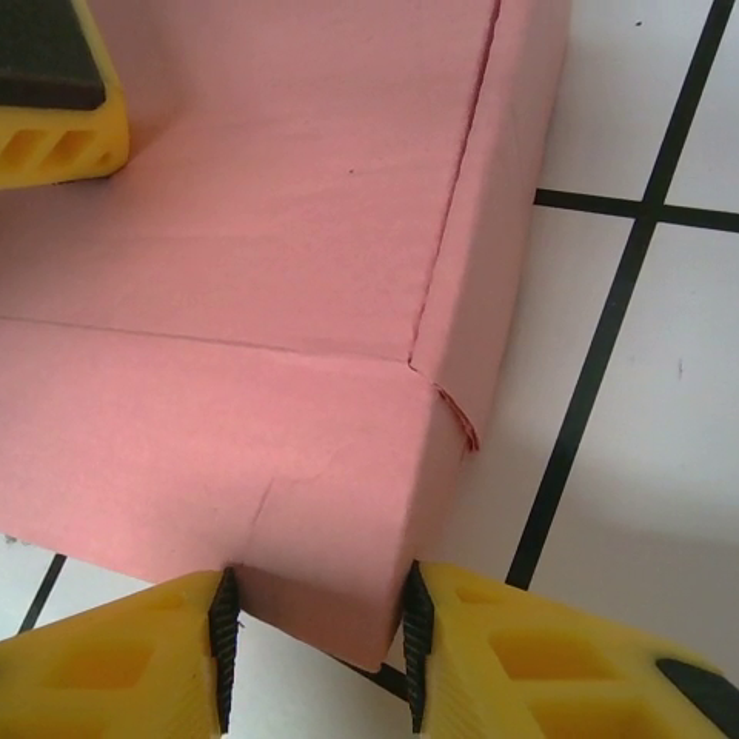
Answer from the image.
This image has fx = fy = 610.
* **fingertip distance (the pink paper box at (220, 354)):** 42 mm
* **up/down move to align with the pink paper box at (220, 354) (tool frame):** up by 31 mm
